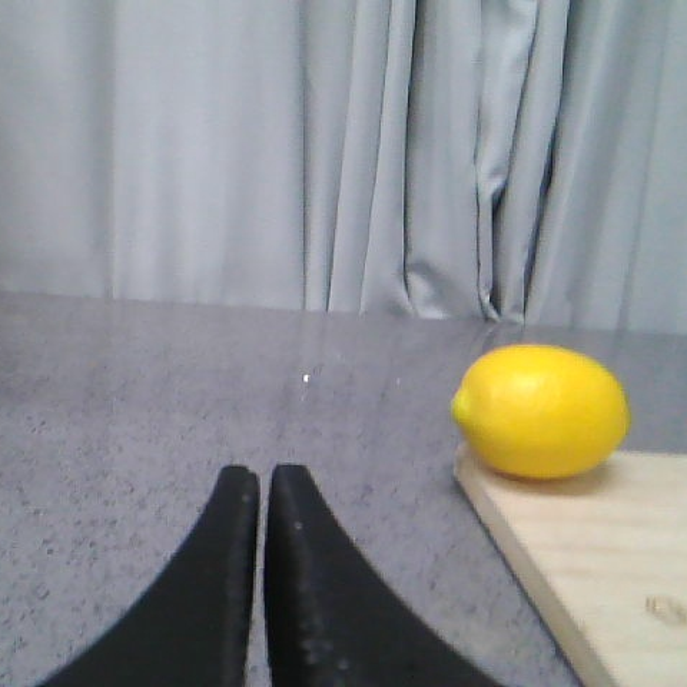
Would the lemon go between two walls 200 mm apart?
Yes.
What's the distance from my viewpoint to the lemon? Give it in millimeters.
326 mm or so.
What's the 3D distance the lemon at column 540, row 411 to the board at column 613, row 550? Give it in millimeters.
Roughly 64 mm.
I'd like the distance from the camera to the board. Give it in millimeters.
It's roughly 301 mm from the lens.
